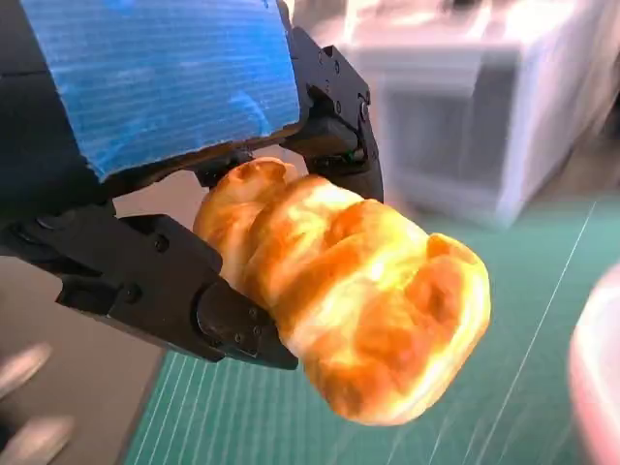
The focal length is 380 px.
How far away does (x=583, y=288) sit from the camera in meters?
0.300

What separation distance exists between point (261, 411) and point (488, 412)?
14.6 centimetres

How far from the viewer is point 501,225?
0.382m

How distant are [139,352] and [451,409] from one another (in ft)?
0.790

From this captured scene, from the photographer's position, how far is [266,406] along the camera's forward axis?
0.847 ft

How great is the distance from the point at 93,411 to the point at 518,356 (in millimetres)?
304

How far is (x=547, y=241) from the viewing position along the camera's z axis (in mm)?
352

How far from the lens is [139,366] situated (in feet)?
0.982

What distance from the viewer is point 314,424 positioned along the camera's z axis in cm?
24.2

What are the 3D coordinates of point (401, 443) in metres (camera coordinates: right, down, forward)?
(0.055, 0.124, 0.225)

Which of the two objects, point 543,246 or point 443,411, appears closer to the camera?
point 443,411

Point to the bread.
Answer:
(349, 309)

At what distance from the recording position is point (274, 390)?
267 mm

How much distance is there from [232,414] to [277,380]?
3.8 centimetres

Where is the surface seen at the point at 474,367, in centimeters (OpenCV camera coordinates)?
(11.4, 9.1, 25.9)

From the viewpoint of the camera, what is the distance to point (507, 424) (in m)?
0.226

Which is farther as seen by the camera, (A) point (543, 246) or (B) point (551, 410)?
(A) point (543, 246)
